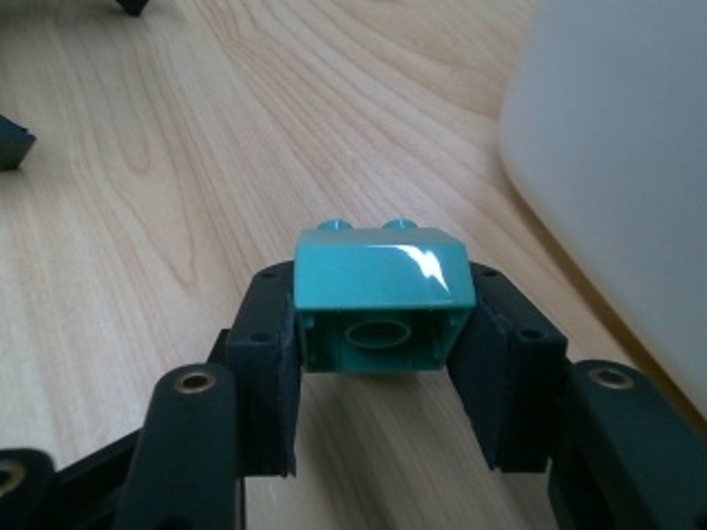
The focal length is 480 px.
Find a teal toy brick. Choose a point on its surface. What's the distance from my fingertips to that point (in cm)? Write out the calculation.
Where the fingertips would meet: at (373, 293), depth ≈ 11.2 cm
Teal toy brick: at (383, 297), depth ≈ 8.1 cm
Forward = object depth − fingertip depth = 8.1 − 11.2 = -3.1 cm
Right of the fingertips ≈ -0.1 cm
Down from the fingertips ≈ -0.1 cm
Distance = √(forward² + right² + down²) = √((-3.1)² + (-0.1)² + (-0.1)²) = 3.1 cm
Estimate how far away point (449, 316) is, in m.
0.086
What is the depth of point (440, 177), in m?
0.158
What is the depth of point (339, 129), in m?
0.169
